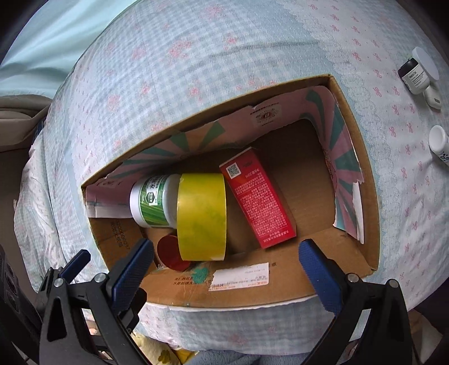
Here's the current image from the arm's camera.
In reality, the yellow tape roll is 42 millimeters wide.
A grasp on the red box requires a jaw opening of about 40 millimeters.
From one end to the other, the yellow tape roll is roughly 85 millimeters.
